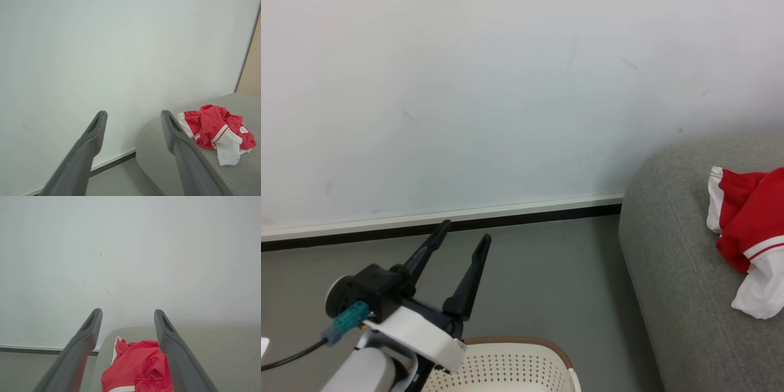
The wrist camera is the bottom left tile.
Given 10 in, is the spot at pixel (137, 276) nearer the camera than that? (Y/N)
N
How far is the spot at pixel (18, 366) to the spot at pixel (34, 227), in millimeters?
783
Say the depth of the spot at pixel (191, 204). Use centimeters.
39.6
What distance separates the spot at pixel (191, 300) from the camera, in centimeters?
48.9
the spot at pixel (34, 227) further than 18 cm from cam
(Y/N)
Y
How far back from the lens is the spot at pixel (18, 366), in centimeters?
71.1
